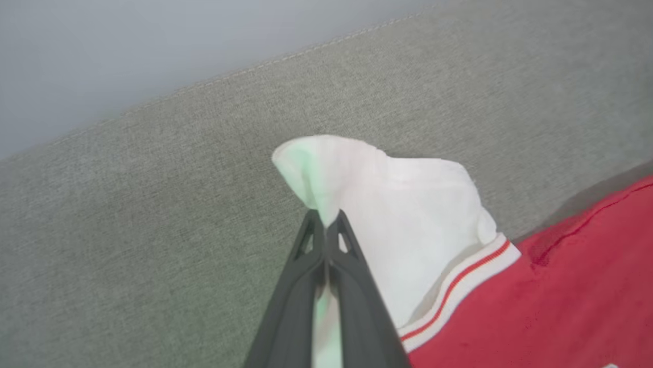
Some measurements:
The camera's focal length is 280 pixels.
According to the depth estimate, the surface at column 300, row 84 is 7.8 inches from the camera.
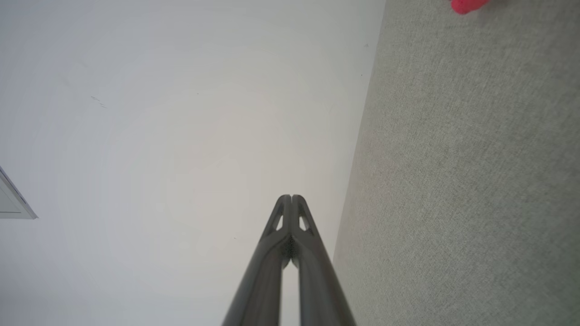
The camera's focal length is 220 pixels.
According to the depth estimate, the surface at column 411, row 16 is 8.7 inches from the camera.
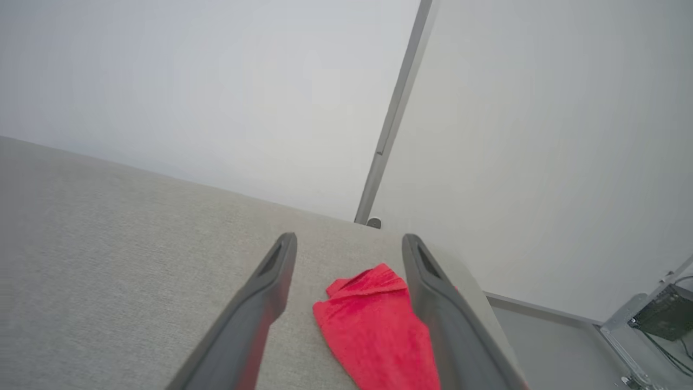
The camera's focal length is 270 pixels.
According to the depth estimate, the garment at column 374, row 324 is 11.1 inches from the camera.
